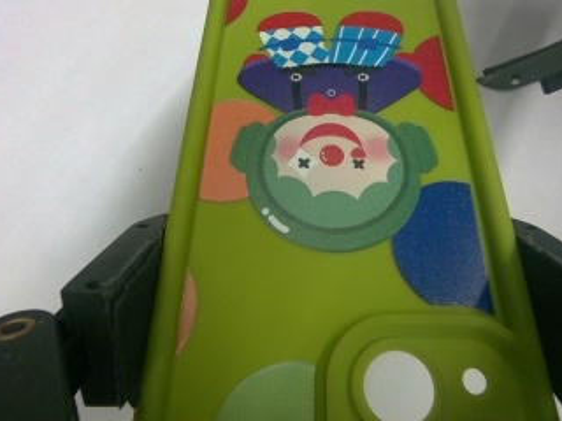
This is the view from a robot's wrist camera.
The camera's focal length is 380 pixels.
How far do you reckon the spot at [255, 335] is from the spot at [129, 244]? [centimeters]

Roughly 2.9cm.

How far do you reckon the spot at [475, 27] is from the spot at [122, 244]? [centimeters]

Roughly 22.0cm.

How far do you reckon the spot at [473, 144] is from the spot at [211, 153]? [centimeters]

Roughly 5.6cm.

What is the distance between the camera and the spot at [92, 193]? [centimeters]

Somewhere near 16.4cm.

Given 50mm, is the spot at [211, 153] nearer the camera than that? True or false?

false

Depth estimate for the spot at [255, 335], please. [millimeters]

It's about 67mm away.

